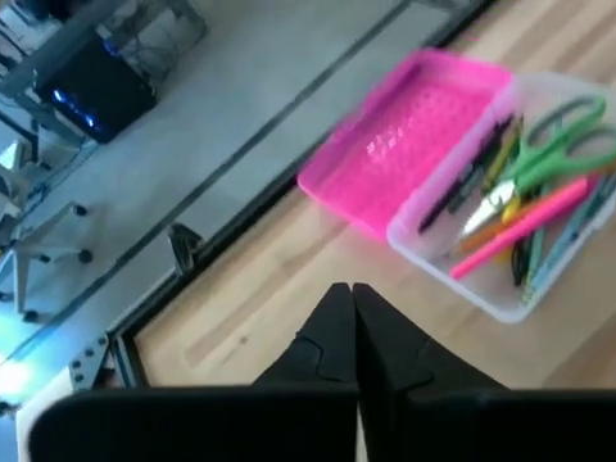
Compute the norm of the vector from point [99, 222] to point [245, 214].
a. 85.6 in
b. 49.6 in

a

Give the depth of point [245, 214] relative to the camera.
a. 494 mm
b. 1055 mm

a

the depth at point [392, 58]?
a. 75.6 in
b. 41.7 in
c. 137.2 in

a

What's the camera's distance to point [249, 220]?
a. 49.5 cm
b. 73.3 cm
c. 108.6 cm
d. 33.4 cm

a

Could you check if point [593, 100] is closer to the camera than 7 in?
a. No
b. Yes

a

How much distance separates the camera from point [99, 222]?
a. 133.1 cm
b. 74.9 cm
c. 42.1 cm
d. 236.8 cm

d

